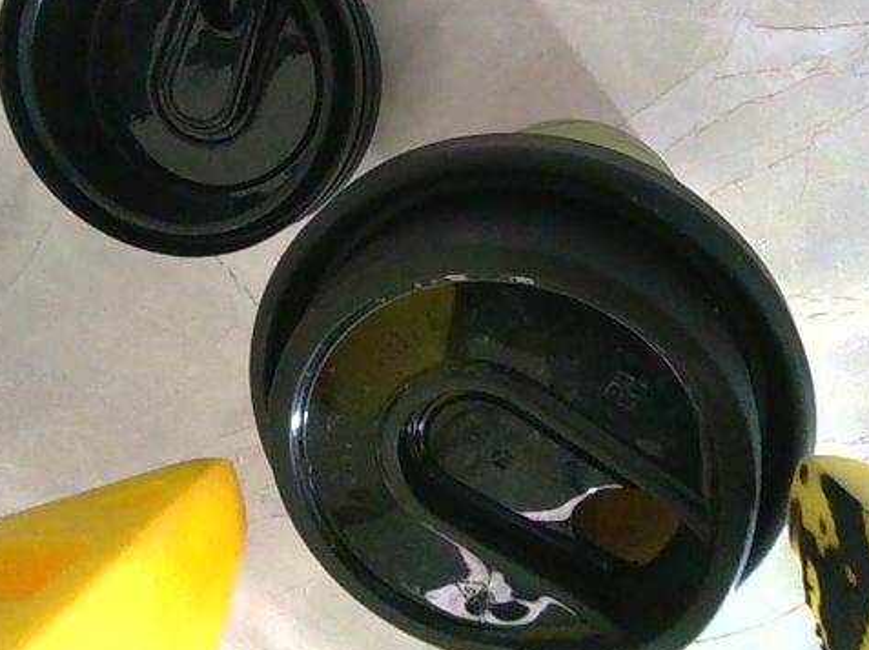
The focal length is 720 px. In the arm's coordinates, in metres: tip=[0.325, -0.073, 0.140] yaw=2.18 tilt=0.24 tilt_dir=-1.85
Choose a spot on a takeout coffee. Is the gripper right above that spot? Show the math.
Takeout coffee: pixel (531, 388)
Going straight down, the gripper lands at: (522, 464)
Error right in the image ≈ 0.001 m
Error up in the image ≈ 0.014 m
Image right, in the arm's axes = (cos(yaw), sin(yaw)) = (cos(2.18), sin(2.18)) = (-0.572, 0.820)
Image up, in the arm's axes = (-sin(yaw), cos(yaw)) = (-0.820, -0.572)
Move = error right × image right + error up × image up = 0.001 × (-0.572, 0.820) + 0.014 × (-0.820, -0.572) = (-0.012, -0.007) m
New position = tip + move = (0.325, -0.073) + (-0.012, -0.007) = (0.313, -0.080) m
Length of the move = √((-0.012)² + (-0.007)²) = 0.014 m
Lined up (within 0.02 m)? 0.014 < 0.02, so yes
